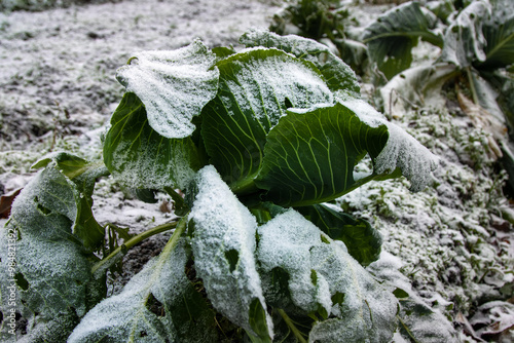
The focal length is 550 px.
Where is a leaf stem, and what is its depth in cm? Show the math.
Pixel: (132, 243)
Endpoints: (92, 268), (181, 221)
Span in the image = √((181 − 92)² + (268 − 221)²) = 101 px
Actual span ≈ 14.2 cm
Distance = focal length × actual span ÷ span in the image = 550 × 14.2 ÷ 101 = 77.3 cm
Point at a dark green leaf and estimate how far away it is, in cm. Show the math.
Pixel: (255, 108)
Endpoints: (216, 167), (290, 55)
Span in the image = √((290 − 216)² + (167 − 55)²) = 134 px
Actual span ≈ 18.5 cm
Distance = focal length × actual span ÷ span in the image = 550 × 18.5 ÷ 134 = 75.9 cm
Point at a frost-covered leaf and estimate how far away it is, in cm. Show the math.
Pixel: (336, 152)
Endpoints: (262, 164), (425, 148)
Span in the image = √((425 − 262)² + (164 − 148)²) = 164 px
Actual span ≈ 21.4 cm
Distance = focal length × actual span ÷ span in the image = 550 × 21.4 ÷ 164 = 71.8 cm
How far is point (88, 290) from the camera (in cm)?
73.6
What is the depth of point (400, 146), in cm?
69.8
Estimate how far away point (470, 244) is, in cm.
119.9
